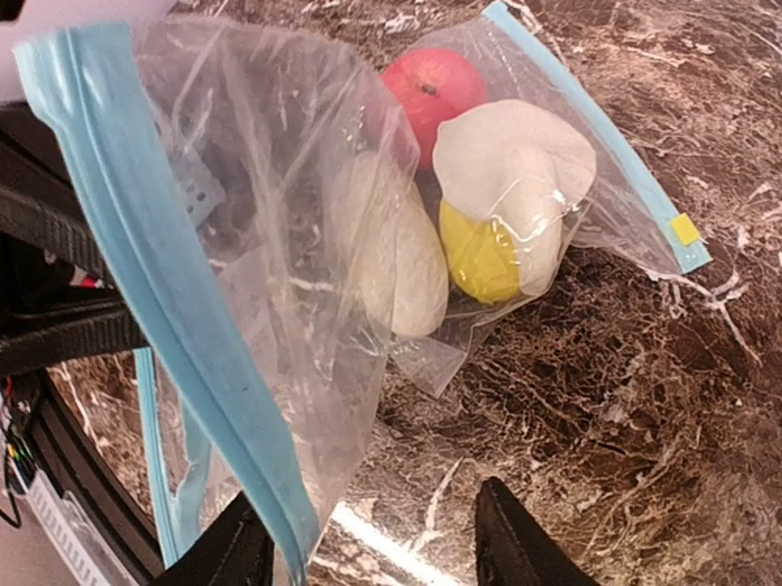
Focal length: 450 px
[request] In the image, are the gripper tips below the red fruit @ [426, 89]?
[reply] yes
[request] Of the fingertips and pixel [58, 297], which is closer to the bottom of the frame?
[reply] the fingertips
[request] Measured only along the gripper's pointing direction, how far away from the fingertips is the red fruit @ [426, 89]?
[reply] about 19.7 centimeters
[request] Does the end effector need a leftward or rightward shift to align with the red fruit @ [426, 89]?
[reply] right
